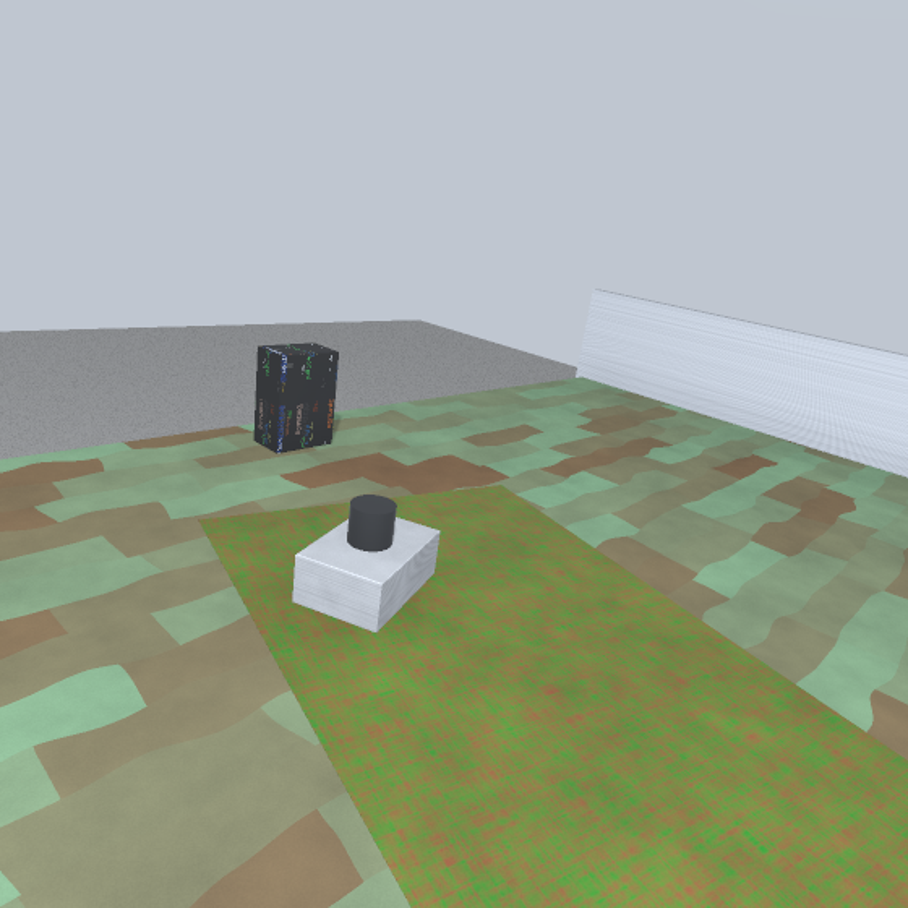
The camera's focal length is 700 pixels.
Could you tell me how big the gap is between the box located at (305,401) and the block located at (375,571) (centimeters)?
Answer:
18.7
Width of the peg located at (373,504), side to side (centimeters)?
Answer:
2.8
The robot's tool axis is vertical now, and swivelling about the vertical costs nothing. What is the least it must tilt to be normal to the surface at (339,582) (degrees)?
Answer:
90
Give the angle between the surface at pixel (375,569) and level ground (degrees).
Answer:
0
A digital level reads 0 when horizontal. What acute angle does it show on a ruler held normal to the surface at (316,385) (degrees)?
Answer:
0
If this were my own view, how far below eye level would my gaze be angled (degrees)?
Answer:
20
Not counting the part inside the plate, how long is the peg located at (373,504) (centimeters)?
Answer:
2.5
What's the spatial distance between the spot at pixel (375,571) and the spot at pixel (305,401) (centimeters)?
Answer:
28.1
